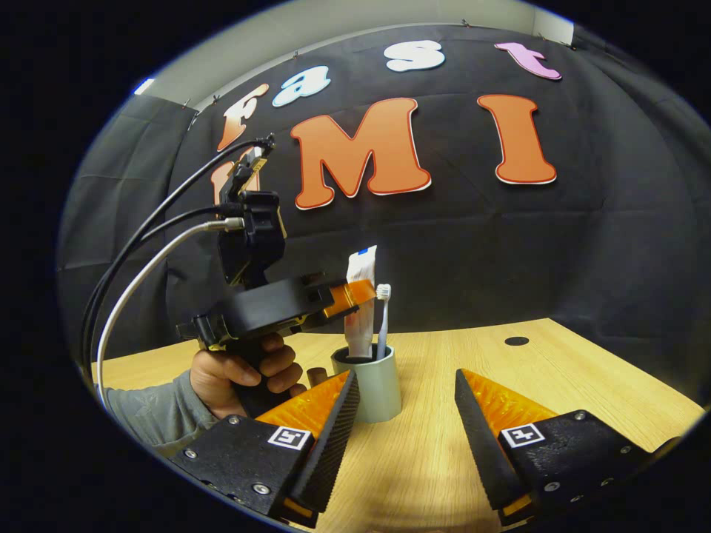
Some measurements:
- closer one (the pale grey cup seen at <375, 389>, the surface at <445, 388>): pale grey cup seen at <375, 389>
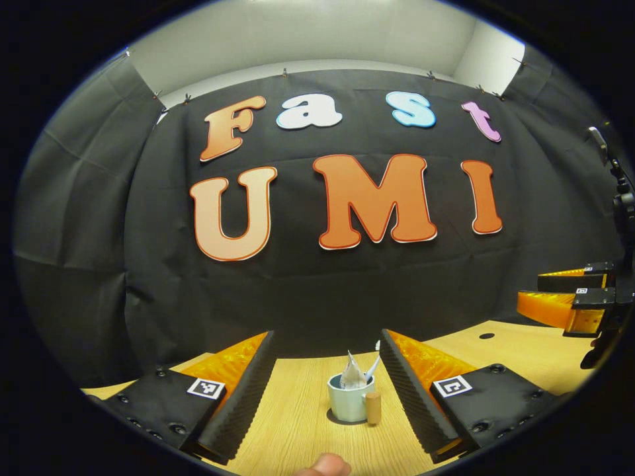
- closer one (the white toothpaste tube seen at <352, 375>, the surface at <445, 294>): white toothpaste tube seen at <352, 375>
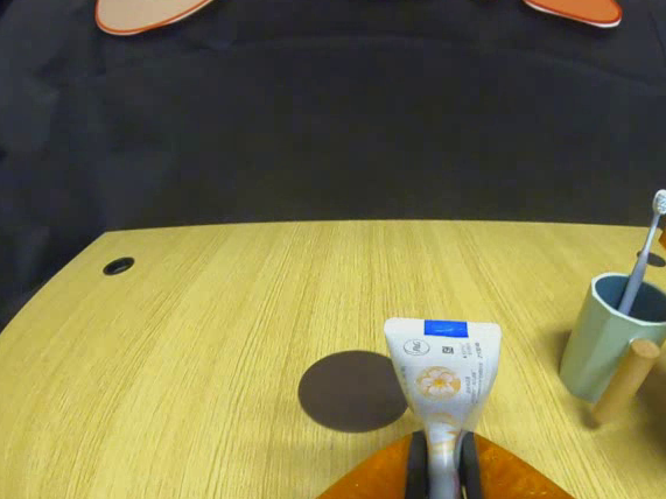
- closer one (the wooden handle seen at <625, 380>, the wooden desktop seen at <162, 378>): wooden handle
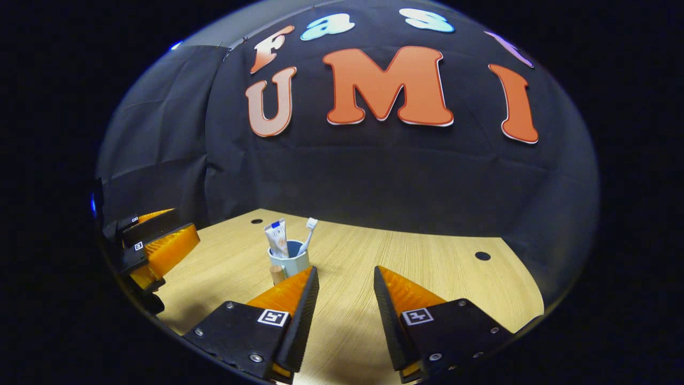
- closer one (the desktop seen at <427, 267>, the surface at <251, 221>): desktop seen at <427, 267>
